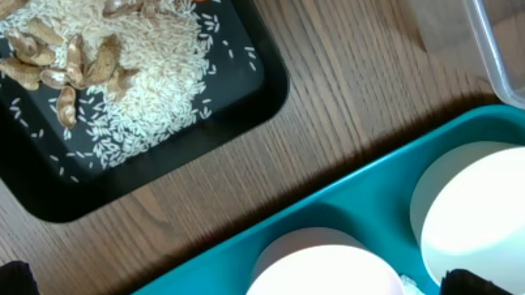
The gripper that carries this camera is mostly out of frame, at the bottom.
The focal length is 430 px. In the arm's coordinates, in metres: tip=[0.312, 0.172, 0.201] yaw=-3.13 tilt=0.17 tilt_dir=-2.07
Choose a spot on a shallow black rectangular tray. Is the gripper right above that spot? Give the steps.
Shallow black rectangular tray: at (251, 84)
Going straight down, the gripper lands at: (213, 92)
Error right in the image ≈ 0.026 m
Error up in the image ≈ 0.006 m
Image right, in the arm's axes = (cos(yaw), sin(yaw)) = (cos(-3.13), sin(-3.13)) = (-1.000, -0.012)
Image up, in the arm's axes = (-sin(yaw), cos(yaw)) = (0.012, -1.000)
Move = error right × image right + error up × image up = 0.026 × (-1.000, -0.012) + 0.006 × (0.012, -1.000) = (-0.026, -0.006) m
Goal = tip + move = (0.312, 0.172) + (-0.026, -0.006) = (0.286, 0.166) m
Distance to move = √((-0.026)² + (-0.006)²) = 0.027 m
Lined up (within 0.02 m)? 0.027 ≥ 0.02, so no
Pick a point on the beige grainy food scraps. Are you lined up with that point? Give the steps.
Beige grainy food scraps: at (69, 45)
Going straight down, the gripper lands at: (213, 92)
Error right in the image ≈ -0.090 m
Error up in the image ≈ 0.032 m
Image right, in the arm's axes = (cos(yaw), sin(yaw)) = (cos(-3.13), sin(-3.13)) = (-1.000, -0.012)
Image up, in the arm's axes = (-sin(yaw), cos(yaw)) = (0.012, -1.000)
Move = error right × image right + error up × image up = -0.090 × (-1.000, -0.012) + 0.032 × (0.012, -1.000) = (0.090, -0.031) m
Goal = tip + move = (0.312, 0.172) + (0.090, -0.031) = (0.402, 0.141) m
Distance to move = √(0.090² + (-0.031)²) = 0.095 m
Lined up (within 0.02 m)? 0.095 ≥ 0.02, so no
